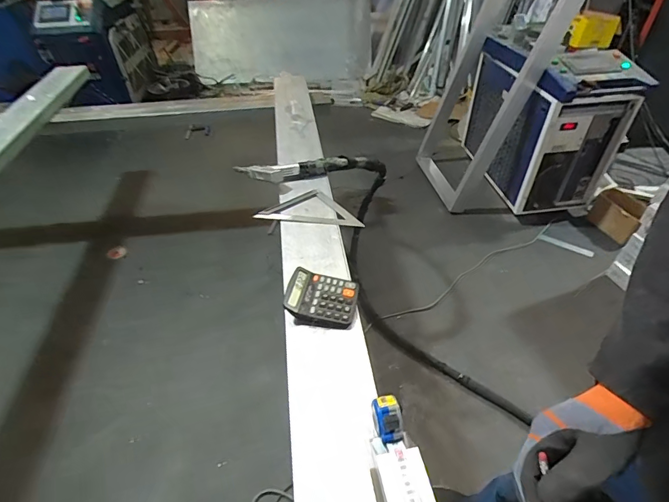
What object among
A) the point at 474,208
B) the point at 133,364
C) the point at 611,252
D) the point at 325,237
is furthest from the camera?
the point at 474,208

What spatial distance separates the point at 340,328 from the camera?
76.5cm

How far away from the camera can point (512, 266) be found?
1743 mm

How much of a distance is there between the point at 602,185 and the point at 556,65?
0.696 meters

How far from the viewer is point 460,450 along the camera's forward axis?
116.3 centimetres

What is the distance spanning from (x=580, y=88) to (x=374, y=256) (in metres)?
1.050

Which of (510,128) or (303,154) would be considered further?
(510,128)

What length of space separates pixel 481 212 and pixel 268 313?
1.221 meters

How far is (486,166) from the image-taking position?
1896 millimetres

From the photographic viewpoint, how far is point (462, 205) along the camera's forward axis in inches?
79.38

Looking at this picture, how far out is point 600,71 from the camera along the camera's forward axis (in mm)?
1552

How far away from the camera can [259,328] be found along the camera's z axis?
1605 millimetres

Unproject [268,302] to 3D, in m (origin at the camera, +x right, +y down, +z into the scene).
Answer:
(-0.289, 0.222, 1.692)

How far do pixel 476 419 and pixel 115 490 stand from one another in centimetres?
108.3

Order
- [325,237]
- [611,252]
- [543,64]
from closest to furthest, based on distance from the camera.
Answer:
[325,237] → [543,64] → [611,252]

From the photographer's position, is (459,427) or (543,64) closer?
(459,427)

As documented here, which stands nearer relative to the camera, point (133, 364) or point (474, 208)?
point (133, 364)

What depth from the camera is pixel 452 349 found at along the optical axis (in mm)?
1437

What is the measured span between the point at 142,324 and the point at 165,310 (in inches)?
4.08

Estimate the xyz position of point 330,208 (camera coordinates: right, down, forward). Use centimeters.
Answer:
(-1.1, -11.4, 105.1)

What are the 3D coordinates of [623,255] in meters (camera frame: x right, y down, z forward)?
(1.197, 0.019, 1.612)

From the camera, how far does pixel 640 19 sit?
2033 mm

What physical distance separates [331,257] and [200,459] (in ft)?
2.543
